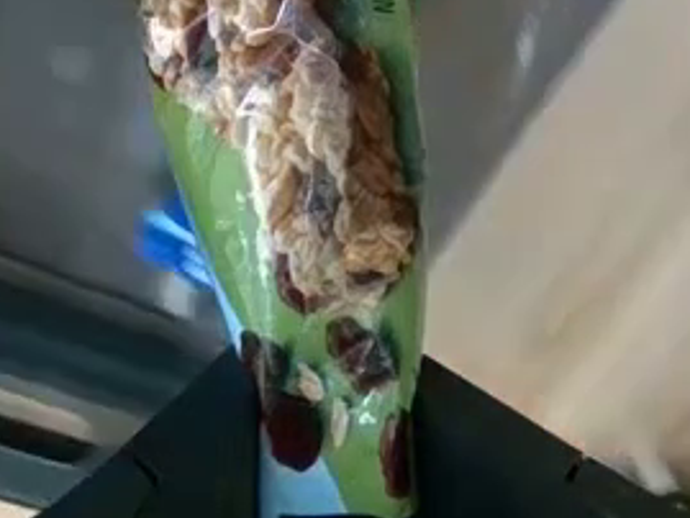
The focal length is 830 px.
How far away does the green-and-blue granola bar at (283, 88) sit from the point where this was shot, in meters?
0.083 meters.
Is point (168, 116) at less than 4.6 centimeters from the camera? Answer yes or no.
No.
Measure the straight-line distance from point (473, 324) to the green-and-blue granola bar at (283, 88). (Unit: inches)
8.2 inches.
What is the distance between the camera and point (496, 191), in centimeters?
25.8 centimeters.
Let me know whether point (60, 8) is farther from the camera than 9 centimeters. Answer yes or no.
Yes.
